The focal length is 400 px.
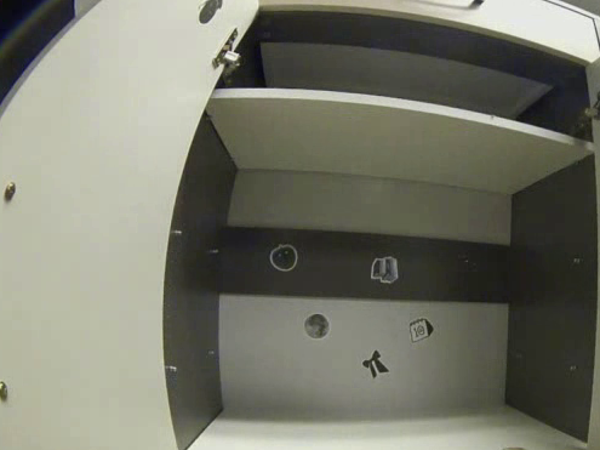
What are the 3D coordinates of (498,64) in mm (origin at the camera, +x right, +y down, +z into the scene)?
(262, -296, 501)

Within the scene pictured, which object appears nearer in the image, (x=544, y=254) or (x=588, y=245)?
(x=588, y=245)

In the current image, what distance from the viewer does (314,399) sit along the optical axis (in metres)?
0.585

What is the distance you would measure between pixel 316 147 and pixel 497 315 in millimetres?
441

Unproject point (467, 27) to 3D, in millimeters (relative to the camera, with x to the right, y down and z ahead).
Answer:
(179, -318, 439)

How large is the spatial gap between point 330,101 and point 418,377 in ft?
1.637

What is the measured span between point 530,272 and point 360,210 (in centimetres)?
30.5

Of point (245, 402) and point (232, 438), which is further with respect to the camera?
point (245, 402)

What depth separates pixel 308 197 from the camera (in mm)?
666

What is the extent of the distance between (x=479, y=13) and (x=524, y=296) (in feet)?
1.676

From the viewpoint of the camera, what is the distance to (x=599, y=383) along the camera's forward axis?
11.63 inches

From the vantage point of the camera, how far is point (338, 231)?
64.5cm

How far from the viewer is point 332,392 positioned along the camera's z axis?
585 mm

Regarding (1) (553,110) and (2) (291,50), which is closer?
(1) (553,110)

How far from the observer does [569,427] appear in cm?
34.4

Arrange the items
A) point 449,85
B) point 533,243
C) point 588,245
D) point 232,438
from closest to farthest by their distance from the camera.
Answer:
point 588,245
point 232,438
point 533,243
point 449,85

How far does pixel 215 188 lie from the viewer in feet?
1.878

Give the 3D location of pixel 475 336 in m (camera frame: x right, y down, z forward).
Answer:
(0.293, 0.215, 0.580)

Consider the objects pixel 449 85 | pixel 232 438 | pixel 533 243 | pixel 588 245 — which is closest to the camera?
pixel 588 245

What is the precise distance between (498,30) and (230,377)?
0.706 meters

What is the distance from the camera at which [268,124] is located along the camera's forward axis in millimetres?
512

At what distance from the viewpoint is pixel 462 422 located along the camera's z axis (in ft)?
1.548

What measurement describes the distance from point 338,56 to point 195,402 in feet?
1.956
